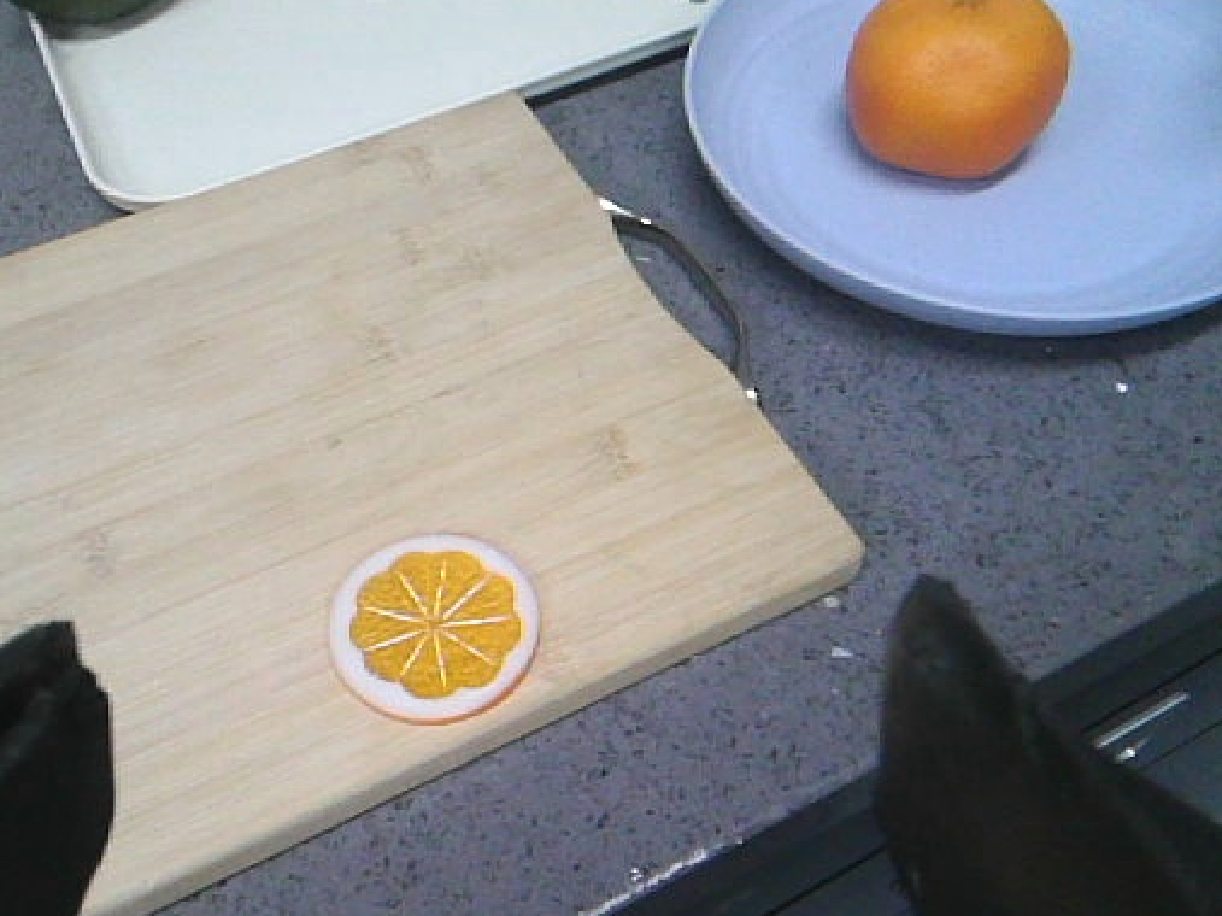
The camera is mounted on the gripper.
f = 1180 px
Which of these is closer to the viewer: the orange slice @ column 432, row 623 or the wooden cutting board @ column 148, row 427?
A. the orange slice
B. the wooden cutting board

A.

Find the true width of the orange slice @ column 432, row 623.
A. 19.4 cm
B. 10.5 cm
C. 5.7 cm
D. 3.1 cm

C.

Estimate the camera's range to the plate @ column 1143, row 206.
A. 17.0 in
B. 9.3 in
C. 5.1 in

A.

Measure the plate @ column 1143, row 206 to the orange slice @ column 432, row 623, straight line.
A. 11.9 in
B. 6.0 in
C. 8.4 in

A.

